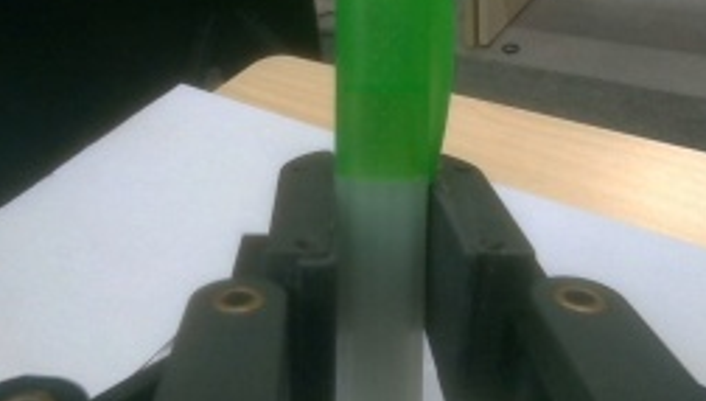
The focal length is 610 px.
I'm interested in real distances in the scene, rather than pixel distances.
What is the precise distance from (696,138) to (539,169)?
117.1cm

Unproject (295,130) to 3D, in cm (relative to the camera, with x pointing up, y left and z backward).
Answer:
(4.7, 3.8, -40.0)

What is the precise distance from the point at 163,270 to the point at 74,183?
11.5 cm

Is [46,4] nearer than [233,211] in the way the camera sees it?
No

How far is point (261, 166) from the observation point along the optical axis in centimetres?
37.4

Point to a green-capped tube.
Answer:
(388, 88)

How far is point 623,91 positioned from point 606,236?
53.80 inches

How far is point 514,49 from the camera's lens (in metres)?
1.739

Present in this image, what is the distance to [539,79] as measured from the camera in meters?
1.600

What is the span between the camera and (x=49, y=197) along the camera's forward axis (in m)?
0.378

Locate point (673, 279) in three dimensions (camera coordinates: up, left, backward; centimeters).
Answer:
(-3.4, -13.9, -27.4)

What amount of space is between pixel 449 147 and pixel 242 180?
13.5 centimetres

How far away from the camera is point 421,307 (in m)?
0.091

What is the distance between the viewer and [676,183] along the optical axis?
0.348m

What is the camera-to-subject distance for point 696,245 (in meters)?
0.287

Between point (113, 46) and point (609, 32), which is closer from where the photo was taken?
point (113, 46)

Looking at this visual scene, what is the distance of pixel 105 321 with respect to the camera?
0.298 m
